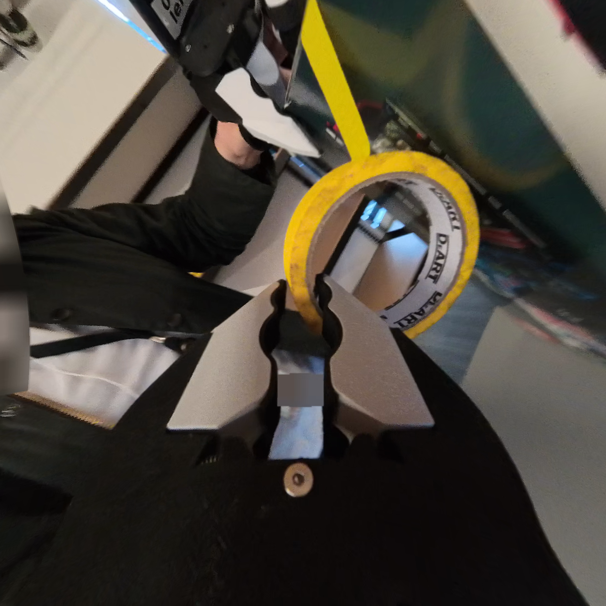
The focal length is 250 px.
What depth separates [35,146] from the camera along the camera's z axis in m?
1.465

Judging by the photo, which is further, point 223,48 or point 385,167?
point 223,48

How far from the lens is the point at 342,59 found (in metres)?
0.102

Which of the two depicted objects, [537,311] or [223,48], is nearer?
[223,48]

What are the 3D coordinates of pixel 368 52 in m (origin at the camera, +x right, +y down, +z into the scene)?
(0.024, -0.092, 0.094)

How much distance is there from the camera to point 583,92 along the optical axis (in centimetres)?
6.8

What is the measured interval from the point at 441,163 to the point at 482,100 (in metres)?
0.026

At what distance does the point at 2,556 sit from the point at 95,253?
310 mm

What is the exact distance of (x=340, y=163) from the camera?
180 millimetres

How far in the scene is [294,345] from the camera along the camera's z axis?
0.399 m

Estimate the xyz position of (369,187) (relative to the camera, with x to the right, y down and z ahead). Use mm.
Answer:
(39, -67, 148)

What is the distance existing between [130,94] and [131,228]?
1.881m

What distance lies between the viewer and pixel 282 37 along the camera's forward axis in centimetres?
20.2

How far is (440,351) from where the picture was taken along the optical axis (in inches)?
16.56

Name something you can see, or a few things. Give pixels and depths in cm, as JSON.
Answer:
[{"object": "roll", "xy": [459, 249], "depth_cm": 12.5}, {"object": "blurred box", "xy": [442, 98], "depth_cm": 9.4}, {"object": "strip", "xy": [331, 82], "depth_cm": 10.8}]

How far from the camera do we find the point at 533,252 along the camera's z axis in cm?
14.2

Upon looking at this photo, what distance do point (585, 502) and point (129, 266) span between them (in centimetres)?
55.4
